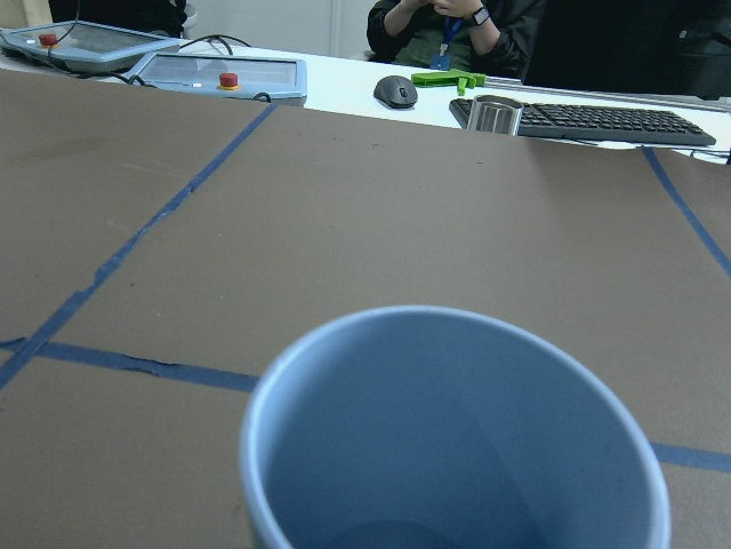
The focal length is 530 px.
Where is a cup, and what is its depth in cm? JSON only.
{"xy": [409, 426], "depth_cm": 14.8}
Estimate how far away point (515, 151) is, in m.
0.53
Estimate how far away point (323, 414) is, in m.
0.14
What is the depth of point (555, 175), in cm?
48.9
